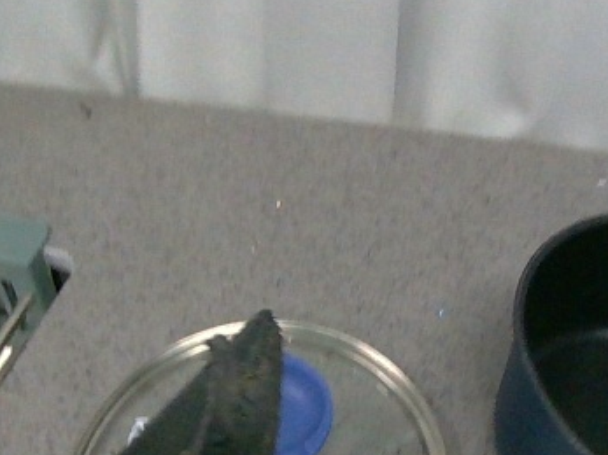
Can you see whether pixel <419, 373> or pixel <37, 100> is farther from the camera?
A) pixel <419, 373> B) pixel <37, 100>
B)
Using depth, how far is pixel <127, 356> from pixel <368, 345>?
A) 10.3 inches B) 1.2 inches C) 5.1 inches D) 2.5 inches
C)
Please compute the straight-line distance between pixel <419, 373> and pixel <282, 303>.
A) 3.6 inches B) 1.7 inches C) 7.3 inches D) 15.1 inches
A)
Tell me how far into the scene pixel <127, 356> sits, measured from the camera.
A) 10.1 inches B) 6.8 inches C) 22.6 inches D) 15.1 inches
D)
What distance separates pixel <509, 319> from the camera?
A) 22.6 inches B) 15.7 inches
B)
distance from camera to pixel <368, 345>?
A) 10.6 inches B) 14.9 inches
B)
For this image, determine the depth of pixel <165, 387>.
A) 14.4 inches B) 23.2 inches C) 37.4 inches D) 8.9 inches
A)
